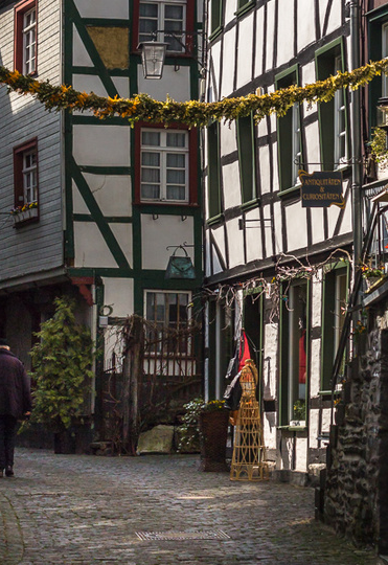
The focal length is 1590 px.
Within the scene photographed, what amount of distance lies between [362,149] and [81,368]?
10068 millimetres

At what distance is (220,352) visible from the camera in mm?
25405

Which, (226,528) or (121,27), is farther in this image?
(121,27)

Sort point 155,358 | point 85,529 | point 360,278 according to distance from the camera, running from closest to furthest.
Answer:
point 85,529 → point 360,278 → point 155,358

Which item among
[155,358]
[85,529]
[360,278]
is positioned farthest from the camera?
[155,358]

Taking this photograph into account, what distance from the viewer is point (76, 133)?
27.6 meters

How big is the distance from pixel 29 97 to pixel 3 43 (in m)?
2.49

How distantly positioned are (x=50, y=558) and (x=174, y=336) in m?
14.0

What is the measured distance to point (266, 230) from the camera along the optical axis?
22669 millimetres

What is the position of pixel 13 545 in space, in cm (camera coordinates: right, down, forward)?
(-148, 215, 1330)

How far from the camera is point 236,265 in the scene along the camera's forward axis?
79.3ft

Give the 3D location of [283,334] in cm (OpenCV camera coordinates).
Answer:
(123, 70, 2174)

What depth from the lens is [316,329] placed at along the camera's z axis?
66.3ft

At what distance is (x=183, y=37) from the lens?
28.1 metres

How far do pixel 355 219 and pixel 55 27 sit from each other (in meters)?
11.2

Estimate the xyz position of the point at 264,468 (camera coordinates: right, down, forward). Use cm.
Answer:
(89, 235, 2041)

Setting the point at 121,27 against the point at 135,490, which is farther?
the point at 121,27

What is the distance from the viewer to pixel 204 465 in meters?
21.4

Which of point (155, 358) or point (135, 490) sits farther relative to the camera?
point (155, 358)

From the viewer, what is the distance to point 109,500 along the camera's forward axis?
16.9m

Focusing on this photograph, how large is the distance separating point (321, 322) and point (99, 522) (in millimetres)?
5912

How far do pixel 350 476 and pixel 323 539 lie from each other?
0.59 m

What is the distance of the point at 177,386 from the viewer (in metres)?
26.8
